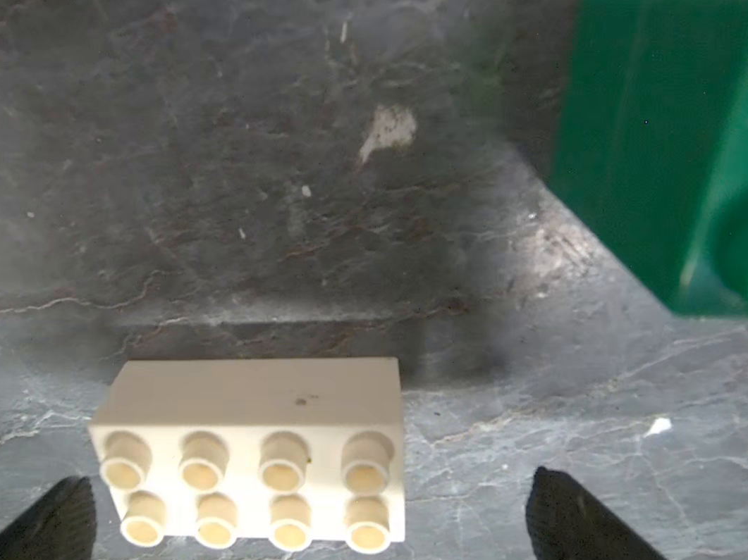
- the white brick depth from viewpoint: 9.4 centimetres
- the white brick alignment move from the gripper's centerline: 1.3 centimetres to the left, 0.9 centimetres up
